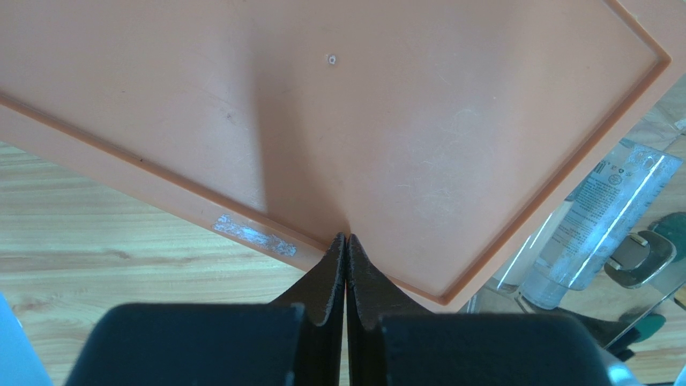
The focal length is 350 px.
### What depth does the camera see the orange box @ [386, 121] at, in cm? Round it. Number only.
13

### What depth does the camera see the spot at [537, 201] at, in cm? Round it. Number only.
15

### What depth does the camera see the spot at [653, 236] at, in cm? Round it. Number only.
35

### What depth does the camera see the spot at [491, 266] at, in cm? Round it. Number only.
16

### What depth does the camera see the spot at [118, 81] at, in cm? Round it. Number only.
11

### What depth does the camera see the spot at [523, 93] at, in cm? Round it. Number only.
13

